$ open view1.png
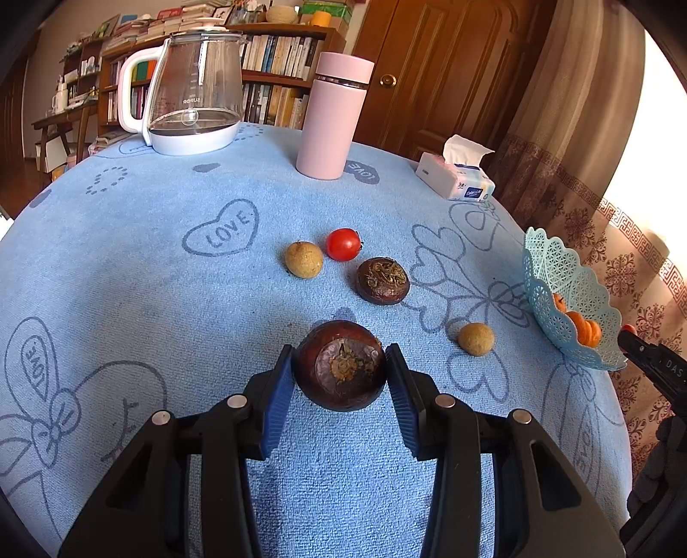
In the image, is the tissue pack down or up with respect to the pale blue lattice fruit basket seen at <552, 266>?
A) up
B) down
A

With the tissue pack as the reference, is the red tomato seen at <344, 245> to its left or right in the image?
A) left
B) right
A

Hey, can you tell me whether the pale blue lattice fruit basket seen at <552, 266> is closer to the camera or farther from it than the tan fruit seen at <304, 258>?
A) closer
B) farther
B

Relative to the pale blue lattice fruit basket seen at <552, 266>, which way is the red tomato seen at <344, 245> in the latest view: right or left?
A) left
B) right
A

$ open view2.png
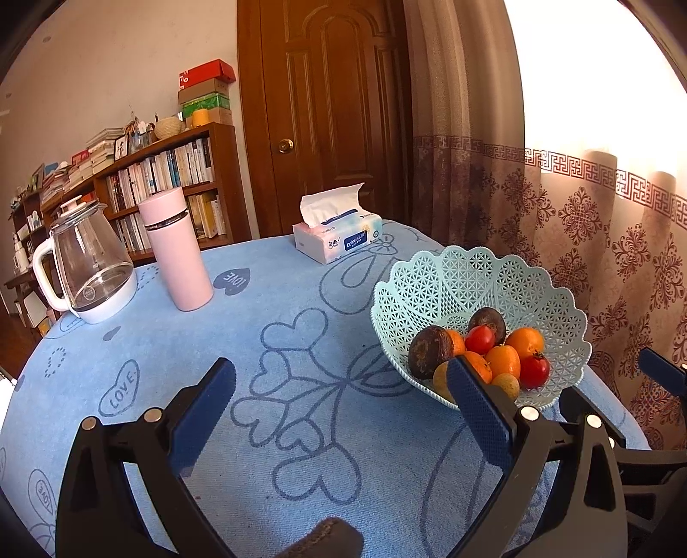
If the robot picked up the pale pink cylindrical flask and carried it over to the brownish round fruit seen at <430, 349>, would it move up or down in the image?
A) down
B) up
A

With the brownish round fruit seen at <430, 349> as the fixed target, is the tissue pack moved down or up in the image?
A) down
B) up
A

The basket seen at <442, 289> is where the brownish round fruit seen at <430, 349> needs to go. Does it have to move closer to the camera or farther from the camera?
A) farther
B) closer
A

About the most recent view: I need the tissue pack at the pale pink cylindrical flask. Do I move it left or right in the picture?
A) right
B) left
B

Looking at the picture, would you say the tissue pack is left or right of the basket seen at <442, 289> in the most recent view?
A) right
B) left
B

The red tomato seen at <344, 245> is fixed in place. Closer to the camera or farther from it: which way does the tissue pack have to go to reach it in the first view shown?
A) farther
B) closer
B

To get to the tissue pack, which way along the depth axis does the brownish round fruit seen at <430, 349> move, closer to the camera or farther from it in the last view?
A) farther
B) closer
A

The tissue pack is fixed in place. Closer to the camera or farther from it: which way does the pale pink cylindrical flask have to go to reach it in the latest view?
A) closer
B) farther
B

